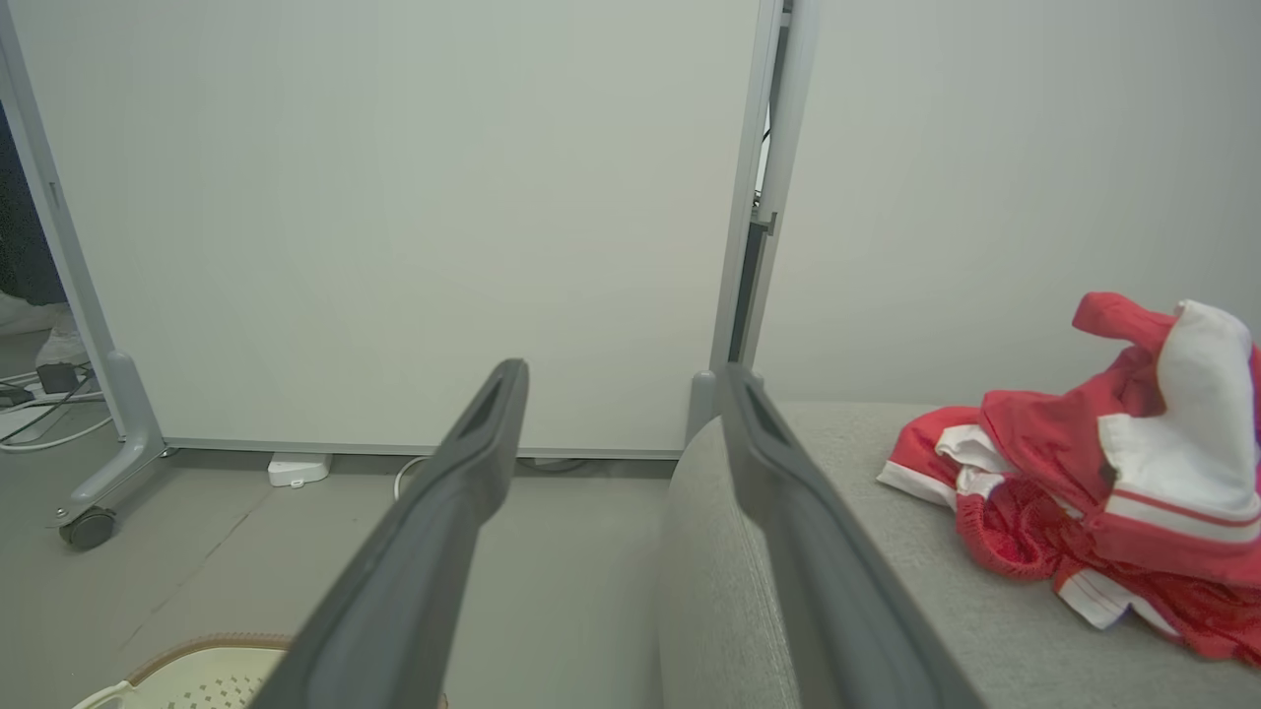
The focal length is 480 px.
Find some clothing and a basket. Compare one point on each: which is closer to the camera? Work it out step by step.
Clothing: at (1085, 462), depth ≈ 25.6 cm
Basket: at (188, 675), depth ≈ 42.1 cm
Depths: 25.6 < 42.1
Answer: clothing
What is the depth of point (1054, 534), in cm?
27.8
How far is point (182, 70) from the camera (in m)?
0.59
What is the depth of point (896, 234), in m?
0.71
